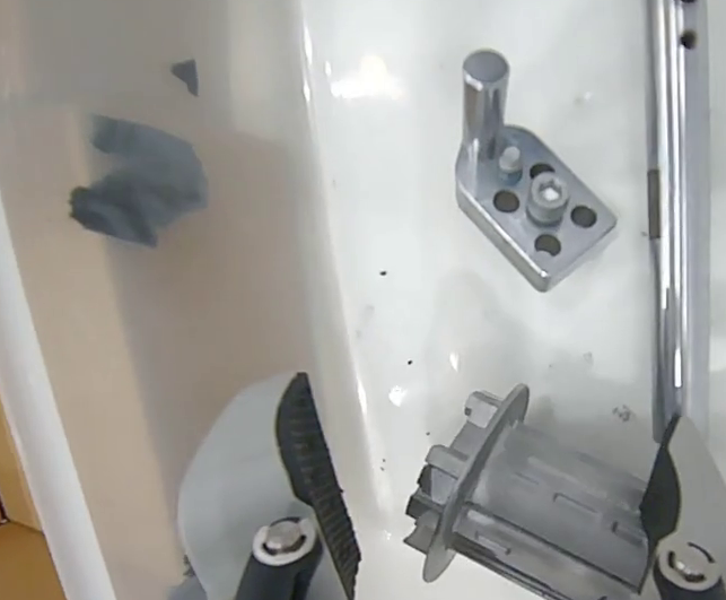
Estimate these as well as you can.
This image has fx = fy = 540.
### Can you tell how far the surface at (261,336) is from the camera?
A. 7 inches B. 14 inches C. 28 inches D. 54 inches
A. 7 inches

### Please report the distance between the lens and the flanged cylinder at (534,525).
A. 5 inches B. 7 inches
A. 5 inches

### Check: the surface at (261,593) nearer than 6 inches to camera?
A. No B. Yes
B. Yes

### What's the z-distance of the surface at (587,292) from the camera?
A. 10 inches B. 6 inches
B. 6 inches

